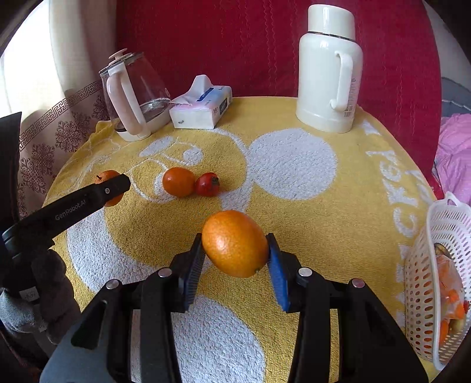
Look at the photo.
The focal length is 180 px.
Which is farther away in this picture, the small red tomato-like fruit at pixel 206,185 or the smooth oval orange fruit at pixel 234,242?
The small red tomato-like fruit

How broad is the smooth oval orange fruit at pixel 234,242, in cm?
4.4 centimetres

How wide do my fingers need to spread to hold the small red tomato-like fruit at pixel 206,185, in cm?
2.8 centimetres

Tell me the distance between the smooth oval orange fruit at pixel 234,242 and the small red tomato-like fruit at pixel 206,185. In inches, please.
4.6 inches

